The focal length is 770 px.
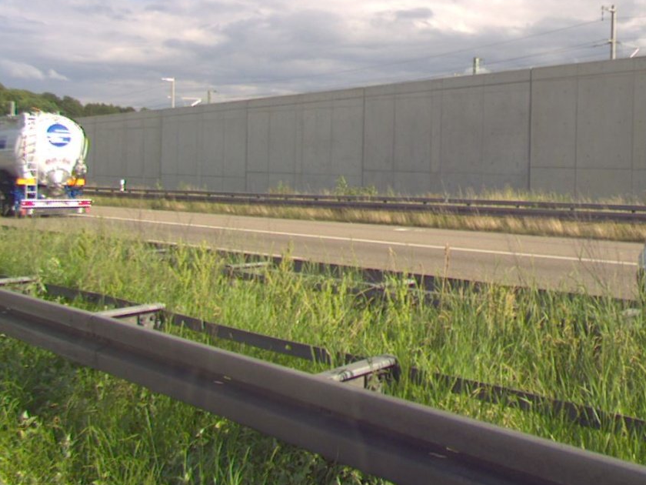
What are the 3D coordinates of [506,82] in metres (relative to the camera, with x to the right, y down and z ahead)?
(7.35, -6.21, 29.96)

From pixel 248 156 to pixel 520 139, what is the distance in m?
19.3

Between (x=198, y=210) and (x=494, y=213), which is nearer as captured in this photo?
(x=494, y=213)

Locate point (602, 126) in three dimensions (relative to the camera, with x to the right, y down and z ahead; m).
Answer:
(10.15, -4.01, 26.54)

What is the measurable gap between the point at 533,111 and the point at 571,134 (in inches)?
78.7

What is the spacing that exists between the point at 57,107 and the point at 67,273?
23.8m

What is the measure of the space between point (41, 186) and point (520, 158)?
17.4 meters

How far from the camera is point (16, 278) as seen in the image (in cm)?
631

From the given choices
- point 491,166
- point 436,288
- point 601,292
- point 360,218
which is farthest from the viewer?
point 491,166

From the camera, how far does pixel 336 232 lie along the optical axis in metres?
23.5

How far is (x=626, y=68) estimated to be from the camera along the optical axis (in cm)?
2557

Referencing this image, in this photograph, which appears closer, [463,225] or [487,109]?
[463,225]

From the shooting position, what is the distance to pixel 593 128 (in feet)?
88.0

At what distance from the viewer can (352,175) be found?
124 feet

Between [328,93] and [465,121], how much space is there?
941 cm

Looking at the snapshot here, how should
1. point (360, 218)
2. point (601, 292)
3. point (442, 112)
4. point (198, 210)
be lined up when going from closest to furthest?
point (601, 292) < point (360, 218) < point (442, 112) < point (198, 210)

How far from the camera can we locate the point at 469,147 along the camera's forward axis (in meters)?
31.7

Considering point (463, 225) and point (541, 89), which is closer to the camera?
point (463, 225)

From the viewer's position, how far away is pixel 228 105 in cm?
4605

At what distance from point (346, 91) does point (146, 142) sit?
2079 centimetres

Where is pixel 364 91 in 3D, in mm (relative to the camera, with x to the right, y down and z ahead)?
(2017, -7016, 36711)

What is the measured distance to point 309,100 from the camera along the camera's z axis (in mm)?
40068

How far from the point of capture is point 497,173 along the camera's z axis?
100ft
